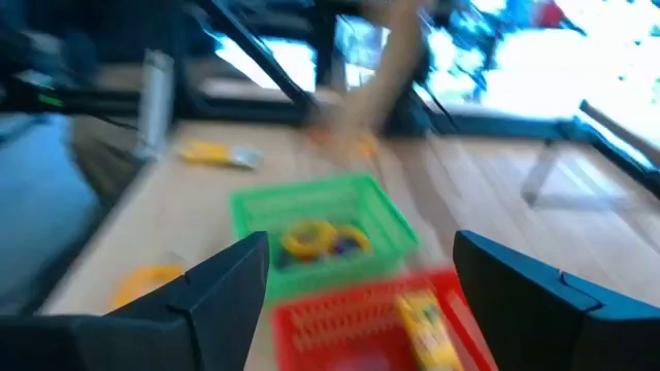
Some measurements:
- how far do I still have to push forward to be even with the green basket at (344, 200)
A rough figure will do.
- Approximately 25 centimeters.
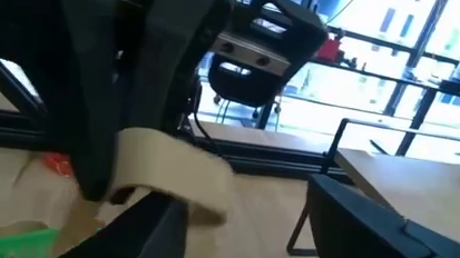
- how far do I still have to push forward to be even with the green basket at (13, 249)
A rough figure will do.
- Approximately 13 centimeters.
